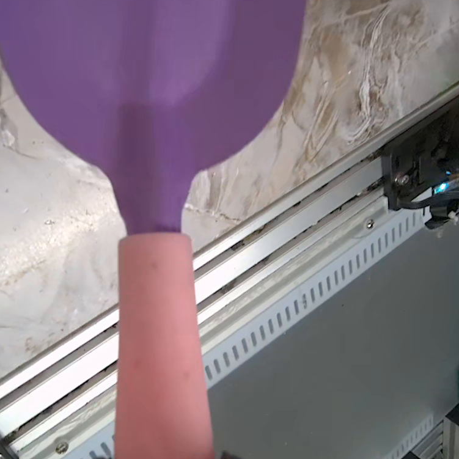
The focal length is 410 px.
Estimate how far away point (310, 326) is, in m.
0.435
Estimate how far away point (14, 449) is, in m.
0.316
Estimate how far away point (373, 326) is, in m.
0.492
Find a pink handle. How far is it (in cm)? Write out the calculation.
Pixel: (165, 456)
Opposite edges: (116, 416), (209, 414)
Size in pixels = sqrt((209 - 116)**2 + (416 - 414)**2) = 93 px
Physical size ~ 1.8 cm
Depth = focal length * physical size / size in pixels = 410 * 1.8 / 93 = 7.9 cm
